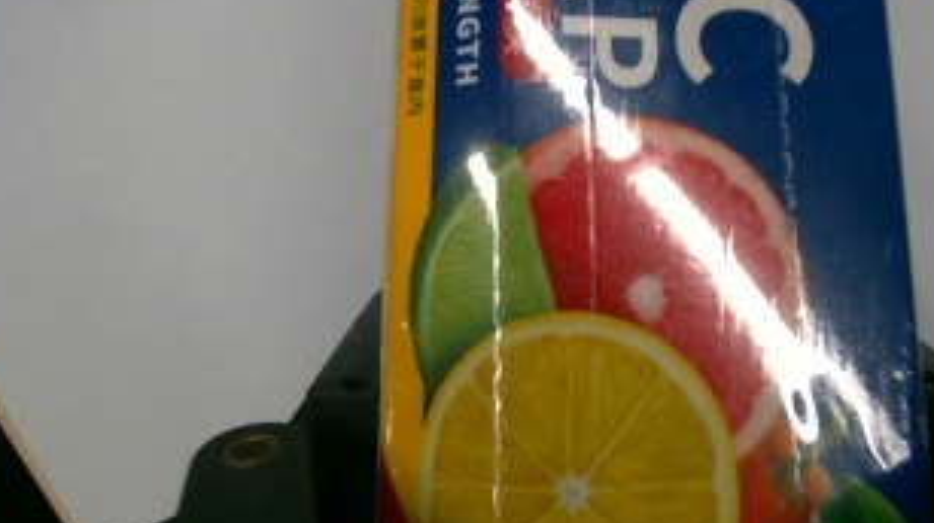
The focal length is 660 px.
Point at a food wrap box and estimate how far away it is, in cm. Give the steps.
Location: (655, 478)
Edge pixels: (390, 273), (908, 273)
Apparent size = 908 − 390 = 518 px
Physical size ≈ 5.6 cm
Distance = focal length × physical size / apparent size = 660 × 5.6 / 518 = 7.1 cm
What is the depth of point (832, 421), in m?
0.066
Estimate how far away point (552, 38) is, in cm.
7.6
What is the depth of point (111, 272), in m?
0.195
